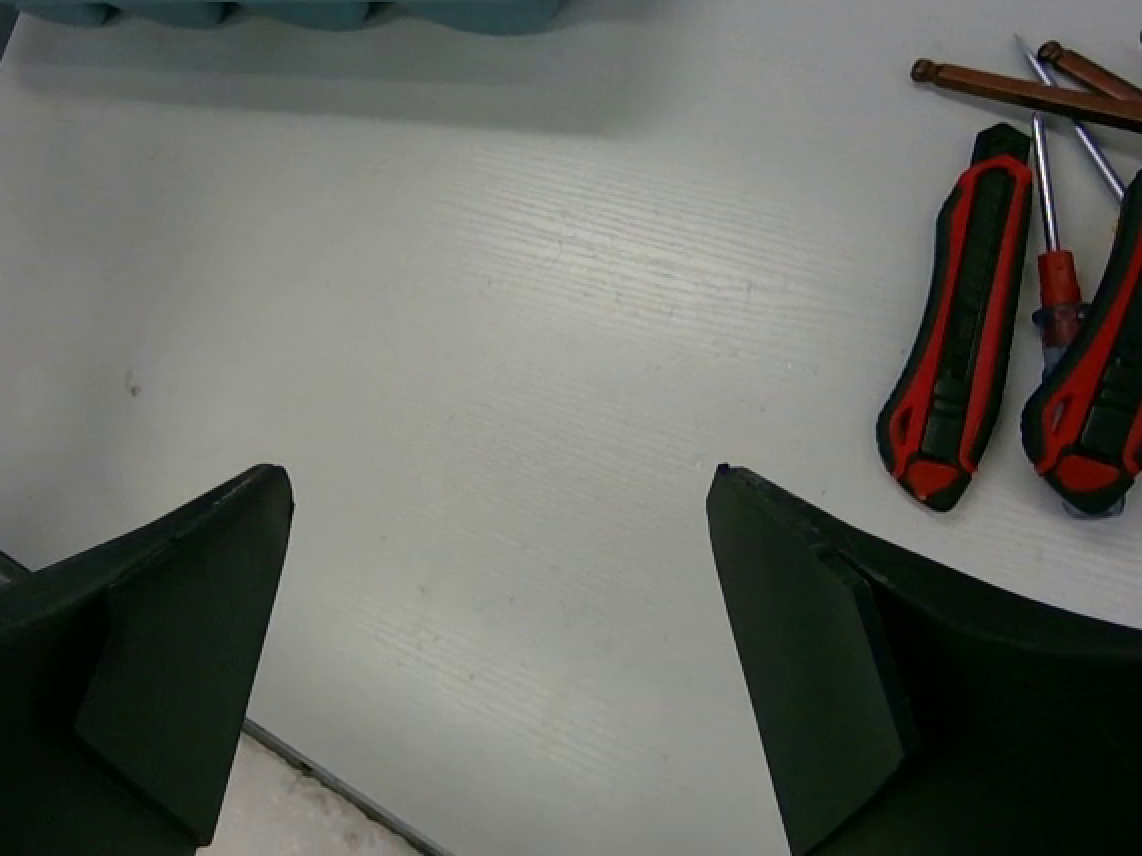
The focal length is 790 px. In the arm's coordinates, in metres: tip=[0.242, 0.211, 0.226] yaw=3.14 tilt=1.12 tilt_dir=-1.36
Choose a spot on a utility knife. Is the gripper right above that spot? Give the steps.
Utility knife: at (959, 347)
Spot straight below the gripper: (704, 519)
Gap right in the image ≈ 0.106 m
Gap up in the image ≈ 0.064 m
Image right, in the arm's axes = (cos(yaw), sin(yaw)) = (cos(3.14), sin(3.14)) = (-1.000, 0.002)
Image up, in the arm's axes = (-sin(yaw), cos(yaw)) = (-0.002, -1.000)
Move = gap right * image right + gap up * image up = 0.106 * (-1.000, 0.002) + 0.064 * (-0.002, -1.000) = (-0.106, -0.064) m
Goal = tip + move = (0.242, 0.211) + (-0.106, -0.064) = (0.136, 0.147) m
Length of the move = sqrt((-0.106)^2 + (-0.064)^2) = 0.124 m
Lined up (within 0.02 m)? 0.124 >= 0.02, so no
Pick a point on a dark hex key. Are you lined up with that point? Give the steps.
Dark hex key: at (1013, 85)
Spot straight below the gripper: (704, 519)
Gap right in the image ≈ 0.140 m
Gap up in the image ≈ 0.175 m
Image right, in the arm's axes = (cos(yaw), sin(yaw)) = (cos(3.14), sin(3.14)) = (-1.000, 0.002)
Image up, in the arm's axes = (-sin(yaw), cos(yaw)) = (-0.002, -1.000)
Move = gap right * image right + gap up * image up = 0.140 * (-1.000, 0.002) + 0.175 * (-0.002, -1.000) = (-0.140, -0.175) m
Goal = tip + move = (0.242, 0.211) + (-0.140, -0.175) = (0.102, 0.036) m
Length of the move = sqrt((-0.140)^2 + (-0.175)^2) = 0.224 m
Lined up (within 0.02 m)? 0.224 >= 0.02, so no
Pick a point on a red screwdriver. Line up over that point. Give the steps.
Red screwdriver: at (1057, 277)
Spot straight below the gripper: (704, 519)
Gap right in the image ≈ 0.143 m
Gap up in the image ≈ 0.089 m
Image right, in the arm's axes = (cos(yaw), sin(yaw)) = (cos(3.14), sin(3.14)) = (-1.000, 0.002)
Image up, in the arm's axes = (-sin(yaw), cos(yaw)) = (-0.002, -1.000)
Move = gap right * image right + gap up * image up = 0.143 * (-1.000, 0.002) + 0.089 * (-0.002, -1.000) = (-0.143, -0.089) m
Goal = tip + move = (0.242, 0.211) + (-0.143, -0.089) = (0.099, 0.122) m
Length of the move = sqrt((-0.143)^2 + (-0.089)^2) = 0.168 m
Lined up already (within 0.02 m)? 0.168 >= 0.02, so no
